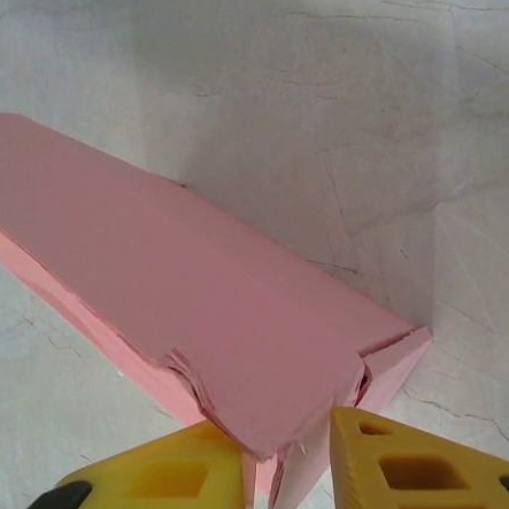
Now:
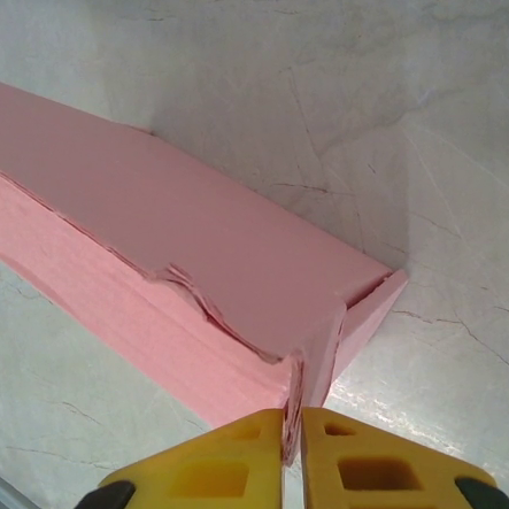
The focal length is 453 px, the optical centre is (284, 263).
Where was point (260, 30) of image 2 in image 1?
[299, 112]
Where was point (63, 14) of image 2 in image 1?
[116, 85]
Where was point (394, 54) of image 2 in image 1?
[431, 144]
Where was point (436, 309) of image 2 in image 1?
[465, 404]
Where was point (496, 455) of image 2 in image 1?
out of view
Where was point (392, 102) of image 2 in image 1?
[427, 191]
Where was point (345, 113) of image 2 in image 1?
[379, 197]
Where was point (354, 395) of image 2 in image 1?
hidden
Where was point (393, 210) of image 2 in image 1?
[424, 298]
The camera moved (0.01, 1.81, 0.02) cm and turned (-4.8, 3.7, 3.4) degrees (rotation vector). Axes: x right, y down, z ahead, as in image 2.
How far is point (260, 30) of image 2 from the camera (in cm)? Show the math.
In image 1: (299, 112)
Lens distortion: small
With the camera's turn undone = (299, 112) rotated by (4.8, -3.7, -3.4) degrees = (259, 69)
Shift in y = 69 - 30 = 39 px
Pixels from centre = 69 - 263 = -194 px
Depth = (focal length · move down - pixels from centre · move ahead) / shift = (453 · 1.81 - (-194) · 0.02) / 39 = (819.93 - (-3.88)) / 39 = 823.81 / 39 = 21.1 cm
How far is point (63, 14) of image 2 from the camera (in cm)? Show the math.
In image 1: (116, 85)
Lens distortion: small
With the camera's turn undone = (116, 85) rotated by (4.8, -3.7, -3.4) degrees = (63, 46)
Shift in y = 46 - 14 = 32 px
Pixels from centre = 46 - 263 = -217 px
Depth = (focal length · move down - pixels from centre · move ahead) / shift = (453 · 1.81 - (-217) · 0.02) / 32 = (819.93 - (-4.34)) / 32 = 824.27 / 32 = 25.8 cm
